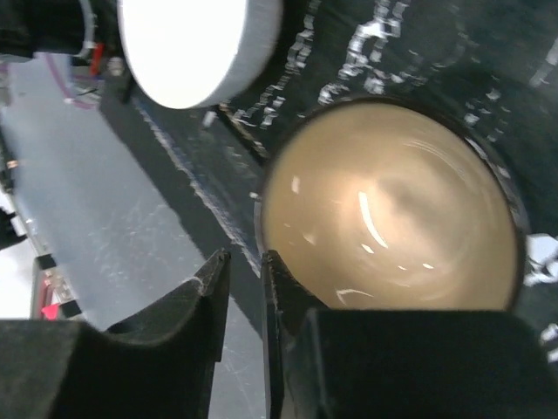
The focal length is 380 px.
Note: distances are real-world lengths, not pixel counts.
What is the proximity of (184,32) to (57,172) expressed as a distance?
0.444m

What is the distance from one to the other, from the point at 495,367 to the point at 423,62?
0.197 meters

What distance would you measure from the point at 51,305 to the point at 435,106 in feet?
2.578

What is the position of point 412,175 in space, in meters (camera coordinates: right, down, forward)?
(0.070, -0.018, 0.200)

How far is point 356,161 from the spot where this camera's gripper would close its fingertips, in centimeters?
8.7

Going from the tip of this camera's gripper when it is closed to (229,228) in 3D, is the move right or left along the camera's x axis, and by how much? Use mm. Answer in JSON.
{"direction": "left", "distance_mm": 28}

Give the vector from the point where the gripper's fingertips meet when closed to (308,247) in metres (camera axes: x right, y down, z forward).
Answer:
(0.030, 0.002, 0.062)

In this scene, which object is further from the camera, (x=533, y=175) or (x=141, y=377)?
(x=533, y=175)

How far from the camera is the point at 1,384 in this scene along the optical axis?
28 mm

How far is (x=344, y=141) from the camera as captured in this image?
18.7cm

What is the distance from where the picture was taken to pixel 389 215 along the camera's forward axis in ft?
0.697

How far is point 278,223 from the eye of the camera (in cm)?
20.3

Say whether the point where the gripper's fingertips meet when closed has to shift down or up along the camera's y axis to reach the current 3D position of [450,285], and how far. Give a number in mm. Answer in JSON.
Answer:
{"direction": "down", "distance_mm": 19}

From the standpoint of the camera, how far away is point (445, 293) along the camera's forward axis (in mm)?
194

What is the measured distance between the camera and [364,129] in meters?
0.180

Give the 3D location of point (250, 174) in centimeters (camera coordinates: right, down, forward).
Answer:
(-2.3, -2.8, 29.8)

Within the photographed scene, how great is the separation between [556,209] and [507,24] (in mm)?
86

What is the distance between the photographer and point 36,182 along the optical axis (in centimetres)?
65.9

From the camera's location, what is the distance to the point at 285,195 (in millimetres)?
200

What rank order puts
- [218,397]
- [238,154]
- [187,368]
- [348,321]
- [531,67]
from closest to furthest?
[348,321] < [187,368] < [531,67] < [238,154] < [218,397]

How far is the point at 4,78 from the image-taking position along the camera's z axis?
0.642m

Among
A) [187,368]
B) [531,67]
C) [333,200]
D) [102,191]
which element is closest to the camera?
[187,368]

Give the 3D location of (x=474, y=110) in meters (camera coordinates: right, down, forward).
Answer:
(0.095, -0.048, 0.187)

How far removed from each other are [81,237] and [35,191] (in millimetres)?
192

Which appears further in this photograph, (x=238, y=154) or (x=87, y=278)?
(x=87, y=278)

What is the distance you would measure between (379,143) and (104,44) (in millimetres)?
341

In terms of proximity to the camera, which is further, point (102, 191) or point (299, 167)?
point (102, 191)
